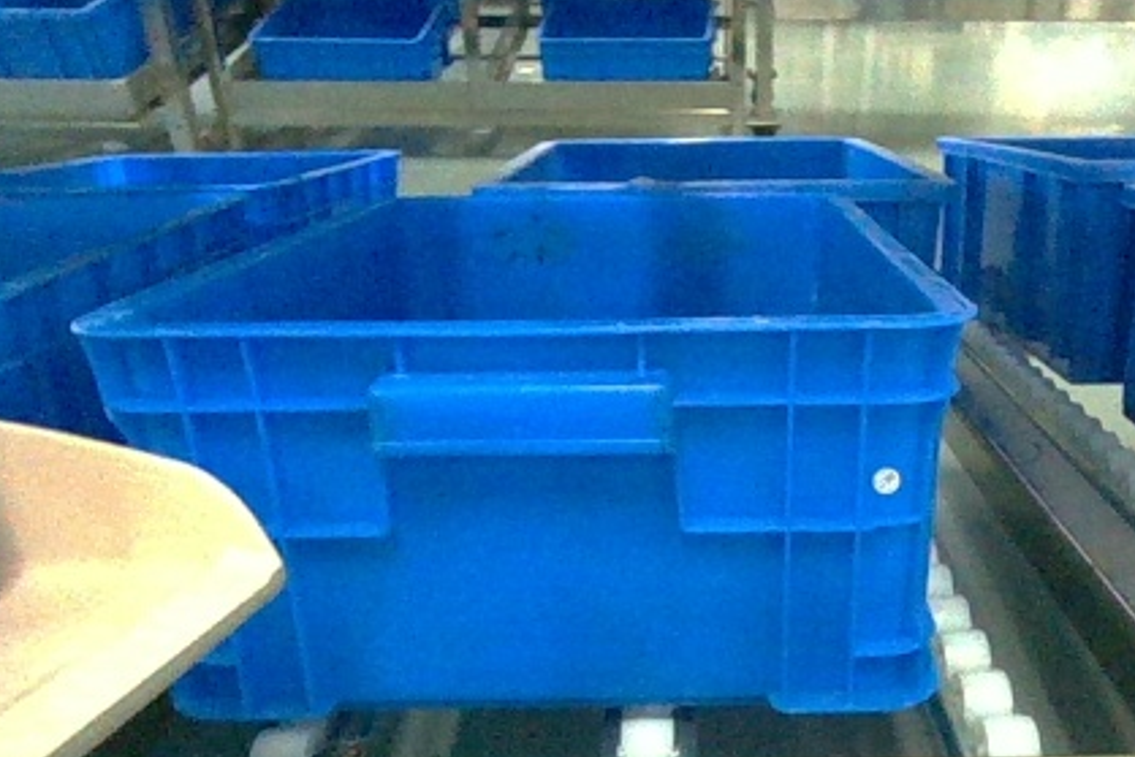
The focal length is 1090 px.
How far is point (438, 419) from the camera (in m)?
0.377
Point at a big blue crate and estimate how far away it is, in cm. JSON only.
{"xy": [557, 449], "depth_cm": 37.9}
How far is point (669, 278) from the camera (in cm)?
78.8
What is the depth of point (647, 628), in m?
0.431
